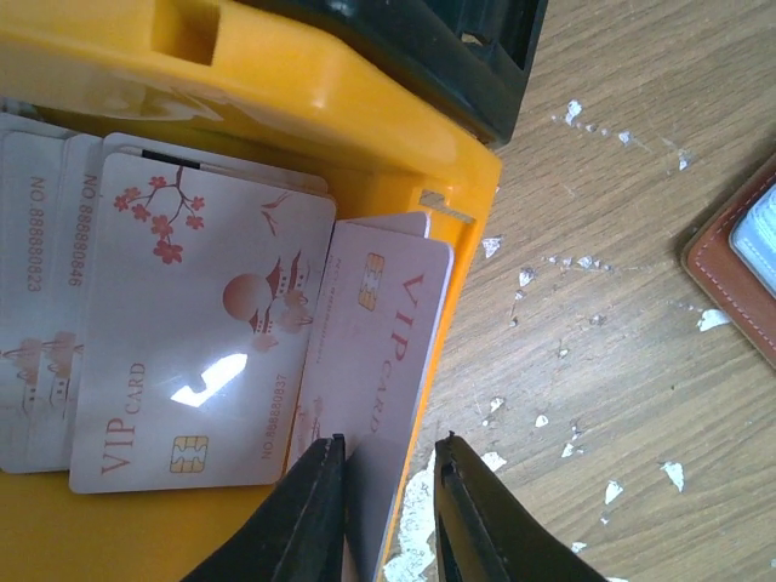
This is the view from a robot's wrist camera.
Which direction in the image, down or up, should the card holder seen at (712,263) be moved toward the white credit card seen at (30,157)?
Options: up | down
up

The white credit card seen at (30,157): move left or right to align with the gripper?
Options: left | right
right

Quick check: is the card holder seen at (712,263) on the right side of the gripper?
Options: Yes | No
Yes

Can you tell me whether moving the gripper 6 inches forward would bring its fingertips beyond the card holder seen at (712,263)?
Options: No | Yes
Yes

